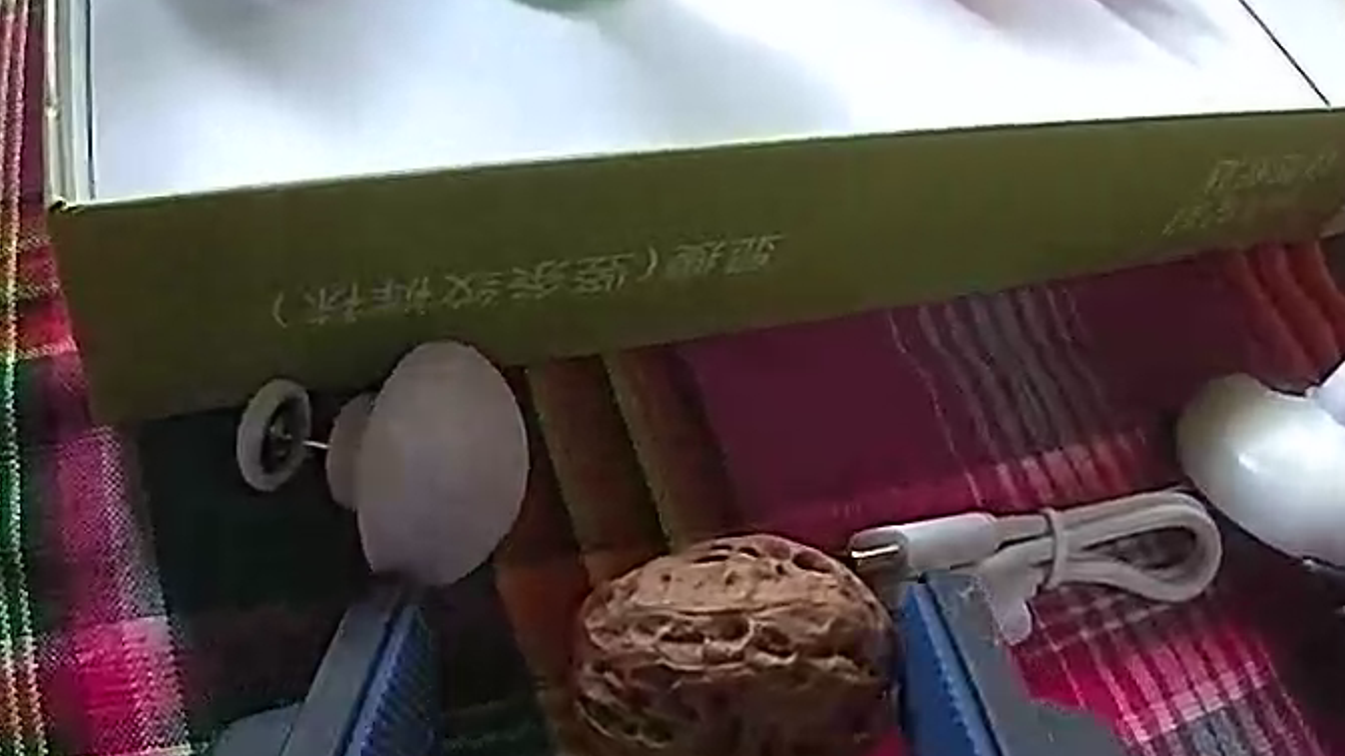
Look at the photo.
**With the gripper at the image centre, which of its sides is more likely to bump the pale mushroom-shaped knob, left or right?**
left

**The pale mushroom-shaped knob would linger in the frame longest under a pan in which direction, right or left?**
left

